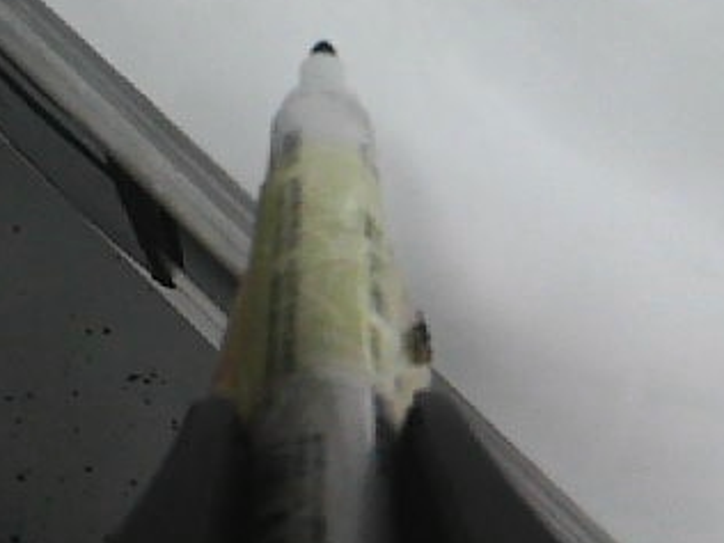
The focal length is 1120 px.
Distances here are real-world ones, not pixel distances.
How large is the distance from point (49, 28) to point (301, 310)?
0.693 ft

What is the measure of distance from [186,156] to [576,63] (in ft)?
0.364

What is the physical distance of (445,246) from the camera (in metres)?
0.268

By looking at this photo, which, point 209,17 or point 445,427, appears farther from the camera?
point 209,17

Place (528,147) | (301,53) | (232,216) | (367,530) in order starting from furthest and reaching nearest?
1. (232,216)
2. (301,53)
3. (528,147)
4. (367,530)

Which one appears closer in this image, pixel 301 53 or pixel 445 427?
pixel 445 427

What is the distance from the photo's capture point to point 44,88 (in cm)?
31.2

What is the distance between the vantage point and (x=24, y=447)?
1.101 metres

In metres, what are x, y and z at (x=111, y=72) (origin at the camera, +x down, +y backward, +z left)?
(-0.054, -0.302, 0.069)

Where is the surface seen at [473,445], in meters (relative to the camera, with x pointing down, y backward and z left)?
(0.016, -0.103, -0.010)

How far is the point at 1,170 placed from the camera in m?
1.188

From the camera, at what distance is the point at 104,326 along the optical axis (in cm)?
114.1

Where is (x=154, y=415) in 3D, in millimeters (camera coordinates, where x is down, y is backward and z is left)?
(141, -1116, 205)

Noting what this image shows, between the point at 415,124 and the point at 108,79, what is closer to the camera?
the point at 415,124

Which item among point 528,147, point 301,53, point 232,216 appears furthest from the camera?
point 232,216

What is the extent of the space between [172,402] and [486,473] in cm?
104.8

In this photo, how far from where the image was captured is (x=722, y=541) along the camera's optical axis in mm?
258

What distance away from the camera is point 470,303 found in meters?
0.271

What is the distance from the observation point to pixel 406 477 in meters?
0.101

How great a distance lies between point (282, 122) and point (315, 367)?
5.1cm

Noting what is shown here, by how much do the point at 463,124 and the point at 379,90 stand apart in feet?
0.075

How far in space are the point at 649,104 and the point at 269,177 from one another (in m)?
0.110

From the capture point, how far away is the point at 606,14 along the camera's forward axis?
8.99 inches
